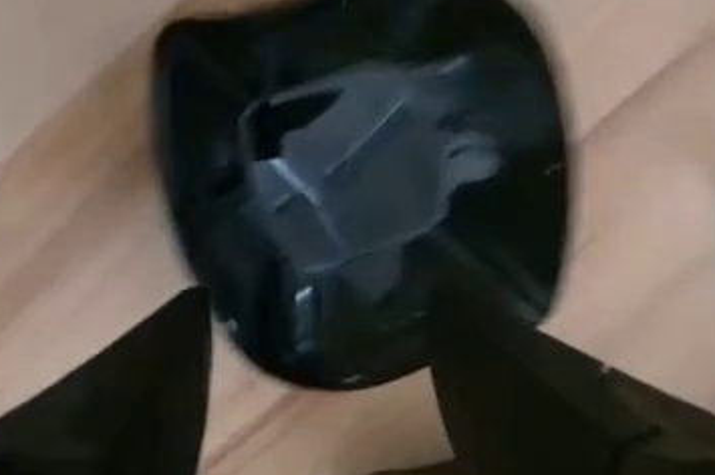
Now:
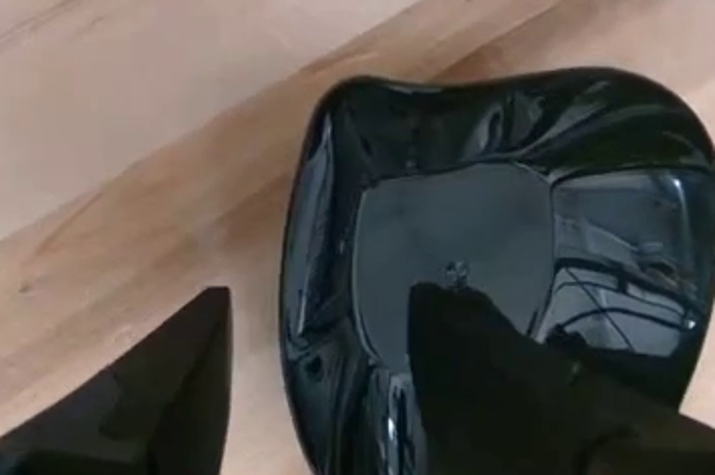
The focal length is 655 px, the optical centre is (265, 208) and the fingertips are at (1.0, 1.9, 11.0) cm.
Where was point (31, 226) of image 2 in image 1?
out of view
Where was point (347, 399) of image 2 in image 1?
[260, 285]
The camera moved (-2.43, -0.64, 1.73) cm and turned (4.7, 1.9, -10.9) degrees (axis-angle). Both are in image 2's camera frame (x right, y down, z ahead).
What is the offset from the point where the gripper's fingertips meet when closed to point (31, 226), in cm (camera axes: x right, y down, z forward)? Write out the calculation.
Match in image 1: out of view, so can't triangulate
Depth by eye ≈ 11.1 cm
Right of the camera = (x − centre x) × depth / focal length = (31 − 265) × 11.1 / 655 = -4.0 cm
Down from the camera = (y − centre y) × depth / focal length = (226 − 208) × 11.1 / 655 = 0.3 cm
Offset = (right, down, depth) − fingertips = (-4.0, 0.3, 11.1) − (1.0, 1.9, 11.0) = (-5.0, -1.6, 0.1) cm
Would closing now pinch that exact spot? maybe
